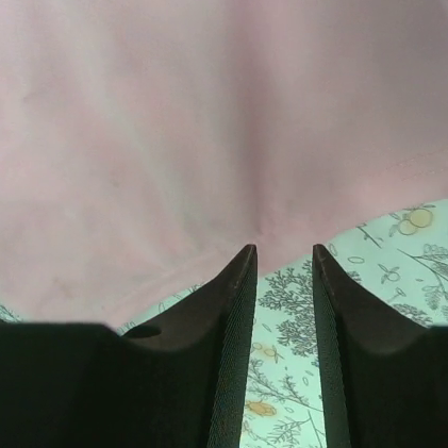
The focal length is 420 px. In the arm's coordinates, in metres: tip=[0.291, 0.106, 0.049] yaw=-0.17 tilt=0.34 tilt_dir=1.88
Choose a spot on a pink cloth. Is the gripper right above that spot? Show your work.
Pink cloth: at (165, 104)
Spot straight below the gripper: (299, 195)
Offset right in the image ≈ -0.055 m
Offset up in the image ≈ 0.038 m
Image right, in the arm's axes = (cos(yaw), sin(yaw)) = (cos(-0.17), sin(-0.17)) = (0.986, -0.169)
Image up, in the arm's axes = (-sin(yaw), cos(yaw)) = (0.169, 0.986)
Move = offset right × image right + offset up × image up = -0.055 × (0.986, -0.169) + 0.038 × (0.169, 0.986) = (-0.048, 0.047) m
Target = tip + move = (0.291, 0.106) + (-0.048, 0.047) = (0.243, 0.153) m
Distance to move = √((-0.048)² + 0.047²) = 0.067 m
Lined up (within 0.02 m)? 0.067 ≥ 0.02, so no
